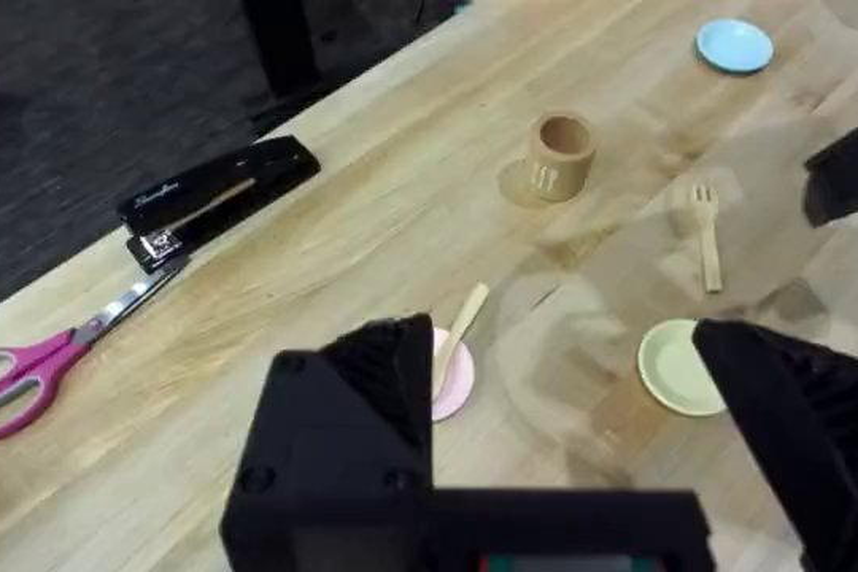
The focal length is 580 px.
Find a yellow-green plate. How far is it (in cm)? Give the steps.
Position in the image: (676, 366)
Opposite edges: (660, 322), (690, 414)
Size in the image = √((690 - 660)² + (414 - 322)²) = 97 px
True size ≈ 7.5 cm
Depth = focal length · true size / size in the image = 580 · 7.5 / 97 = 44.8 cm
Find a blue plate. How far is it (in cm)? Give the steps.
Position in the image: (736, 46)
Opposite edges: (695, 46), (774, 46)
Size in the image = 774 - 695 = 79 px
True size ≈ 8.6 cm
Depth = focal length · true size / size in the image = 580 · 8.6 / 79 = 63.1 cm
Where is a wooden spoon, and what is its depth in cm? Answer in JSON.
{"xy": [458, 328], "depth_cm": 46.2}
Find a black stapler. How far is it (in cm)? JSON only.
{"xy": [218, 196], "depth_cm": 50.3}
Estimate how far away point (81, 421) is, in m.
0.446
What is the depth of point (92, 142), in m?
1.719
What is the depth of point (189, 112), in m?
1.776
